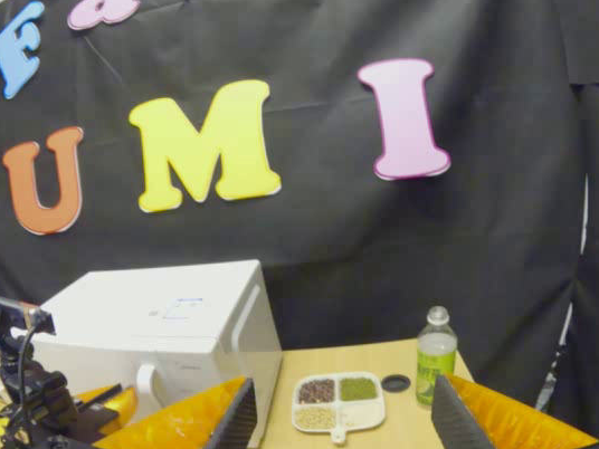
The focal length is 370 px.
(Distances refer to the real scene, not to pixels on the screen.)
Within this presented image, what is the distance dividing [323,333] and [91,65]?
40.76 inches

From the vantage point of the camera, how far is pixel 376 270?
821mm

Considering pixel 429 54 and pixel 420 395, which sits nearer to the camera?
pixel 420 395

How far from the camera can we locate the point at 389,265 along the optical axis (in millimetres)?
814

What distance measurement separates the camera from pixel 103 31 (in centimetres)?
74.1

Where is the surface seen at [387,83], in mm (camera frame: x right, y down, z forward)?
(186, -358, 721)

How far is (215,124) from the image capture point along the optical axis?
80.4cm

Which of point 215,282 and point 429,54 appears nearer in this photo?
point 215,282

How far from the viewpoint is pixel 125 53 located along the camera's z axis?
0.764m

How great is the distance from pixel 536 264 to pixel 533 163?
0.958ft

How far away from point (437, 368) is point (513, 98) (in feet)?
2.267

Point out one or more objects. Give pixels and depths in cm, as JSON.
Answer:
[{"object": "small dark cap", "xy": [396, 382], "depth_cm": 57.6}, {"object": "microwave", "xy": [171, 326], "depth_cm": 45.5}, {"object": "green-labelled bottle", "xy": [435, 355], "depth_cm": 45.9}]

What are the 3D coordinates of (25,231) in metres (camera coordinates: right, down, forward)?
(-0.882, 0.009, 0.895)

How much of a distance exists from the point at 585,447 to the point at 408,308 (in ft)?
2.671

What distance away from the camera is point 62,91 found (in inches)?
30.87

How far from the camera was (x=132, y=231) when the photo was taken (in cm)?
86.7

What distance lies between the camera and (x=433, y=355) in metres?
0.461

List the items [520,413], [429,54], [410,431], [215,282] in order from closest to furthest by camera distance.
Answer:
[520,413]
[410,431]
[215,282]
[429,54]
